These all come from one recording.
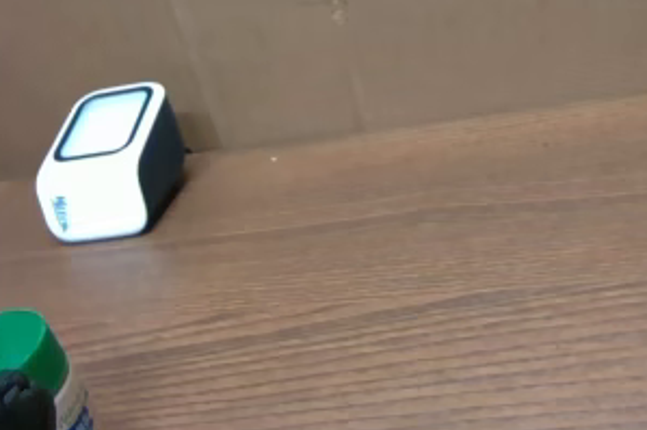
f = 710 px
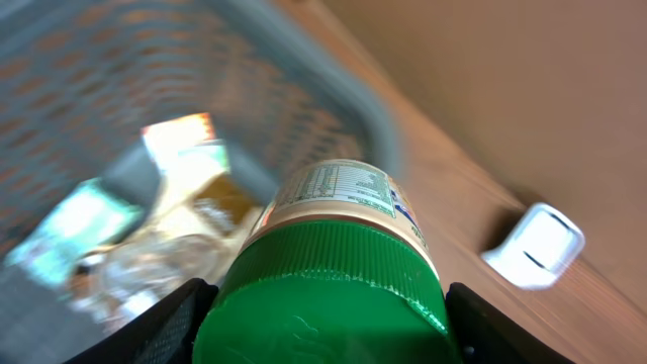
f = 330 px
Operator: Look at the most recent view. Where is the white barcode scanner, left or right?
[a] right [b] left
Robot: [a]
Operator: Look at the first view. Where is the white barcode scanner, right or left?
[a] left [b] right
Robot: [a]
